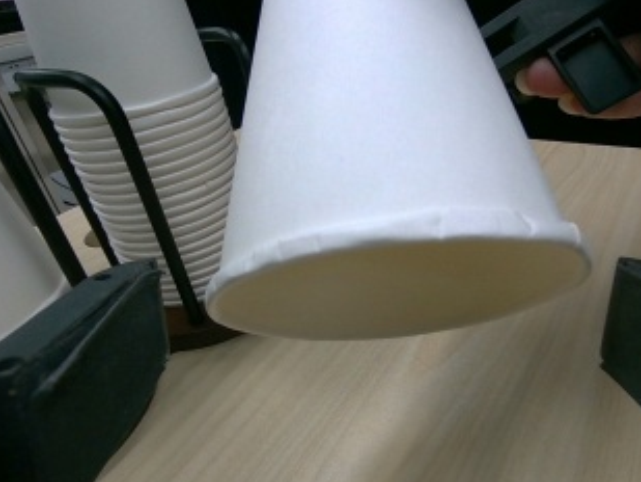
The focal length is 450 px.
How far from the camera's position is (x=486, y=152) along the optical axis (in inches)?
2.98

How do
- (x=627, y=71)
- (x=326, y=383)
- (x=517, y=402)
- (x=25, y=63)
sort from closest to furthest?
(x=627, y=71) → (x=517, y=402) → (x=326, y=383) → (x=25, y=63)

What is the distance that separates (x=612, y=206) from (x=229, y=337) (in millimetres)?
240

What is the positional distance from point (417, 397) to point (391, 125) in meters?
0.13

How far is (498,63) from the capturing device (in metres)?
0.15

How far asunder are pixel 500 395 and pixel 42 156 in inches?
63.98

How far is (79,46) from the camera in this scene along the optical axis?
173 mm

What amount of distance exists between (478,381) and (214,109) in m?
0.16

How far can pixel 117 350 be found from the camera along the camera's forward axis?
7.1cm

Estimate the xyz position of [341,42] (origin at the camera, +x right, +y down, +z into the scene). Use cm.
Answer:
(0.4, -3.9, 8.7)

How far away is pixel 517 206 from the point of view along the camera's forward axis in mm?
71

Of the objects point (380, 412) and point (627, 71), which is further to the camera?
point (380, 412)

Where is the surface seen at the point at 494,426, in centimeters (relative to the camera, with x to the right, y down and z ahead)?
(6.3, 6.7, 15.9)

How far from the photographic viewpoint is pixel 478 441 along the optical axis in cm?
15.6

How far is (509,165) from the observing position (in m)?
0.08

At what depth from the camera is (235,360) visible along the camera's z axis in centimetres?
21.0

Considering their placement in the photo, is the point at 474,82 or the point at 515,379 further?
the point at 515,379

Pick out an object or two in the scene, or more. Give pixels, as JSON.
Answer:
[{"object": "cup", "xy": [397, 248]}]
